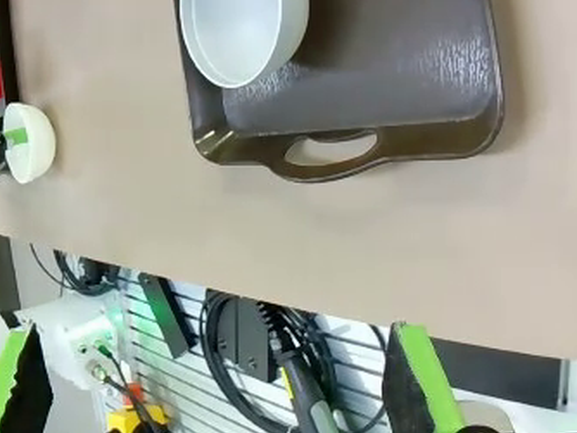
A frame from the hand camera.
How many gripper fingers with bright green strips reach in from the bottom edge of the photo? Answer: Two gripper fingers
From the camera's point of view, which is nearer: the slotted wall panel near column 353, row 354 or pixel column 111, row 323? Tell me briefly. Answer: Closer: the slotted wall panel near column 353, row 354
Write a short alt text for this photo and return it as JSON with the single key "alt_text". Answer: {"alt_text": "A white bowl on a dark brown tray on a beige tabletop, with cables and equipment beyond the table edge"}
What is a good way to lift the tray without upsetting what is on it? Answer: Hold both ends and keep it level
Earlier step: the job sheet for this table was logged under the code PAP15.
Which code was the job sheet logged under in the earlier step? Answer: The job sheet was logged under the code PAP15.
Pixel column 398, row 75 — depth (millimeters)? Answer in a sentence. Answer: Pixel column 398, row 75 sits about 393 mm away.
